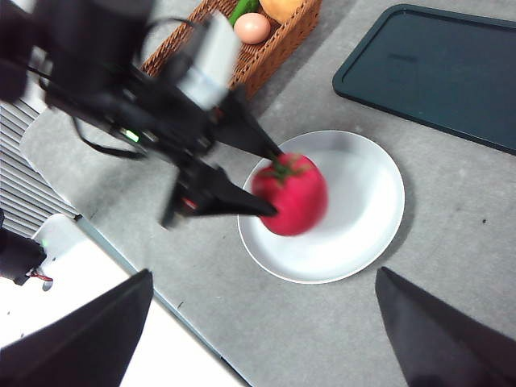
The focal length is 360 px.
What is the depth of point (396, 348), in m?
0.108
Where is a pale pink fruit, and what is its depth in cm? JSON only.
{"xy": [252, 28], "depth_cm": 54.0}
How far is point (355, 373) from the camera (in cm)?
32.6
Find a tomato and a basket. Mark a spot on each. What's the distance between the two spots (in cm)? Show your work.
Tomato: pixel (290, 194), depth ≈ 31.6 cm
Basket: pixel (269, 48), depth ≈ 47.8 cm
Difference across the image ≈ 19.1 cm
Depth difference = 47.8 - 31.6 = 16.2 cm
Distance = sqrt(difference across the image^2 + depth difference^2) = sqrt(19.1^2 + 16.2^2) = 25.0 cm
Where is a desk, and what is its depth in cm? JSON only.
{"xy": [451, 266], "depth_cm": 33.6}
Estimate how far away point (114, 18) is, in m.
0.211
